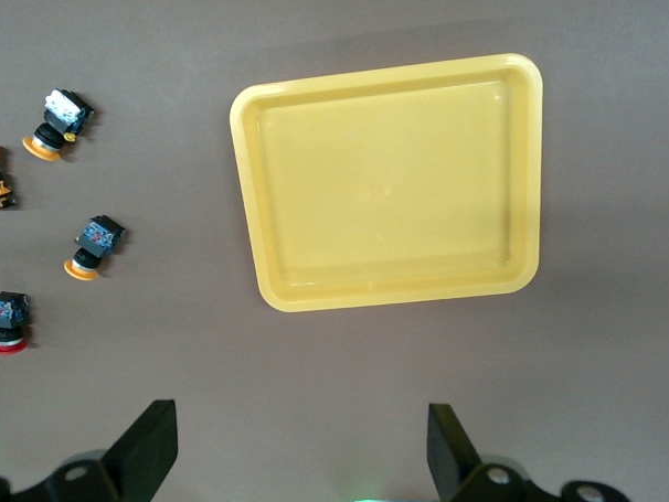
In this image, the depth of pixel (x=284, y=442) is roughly 62cm.
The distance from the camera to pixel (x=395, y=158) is 50cm.
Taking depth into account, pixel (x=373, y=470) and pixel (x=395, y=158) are 45cm apart.
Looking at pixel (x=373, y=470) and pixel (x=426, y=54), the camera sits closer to pixel (x=426, y=54).
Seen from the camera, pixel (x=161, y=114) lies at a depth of 50cm.
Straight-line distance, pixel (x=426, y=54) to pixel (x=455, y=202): 17cm.
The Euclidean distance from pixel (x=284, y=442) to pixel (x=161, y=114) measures 48cm.
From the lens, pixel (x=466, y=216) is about 51cm away.
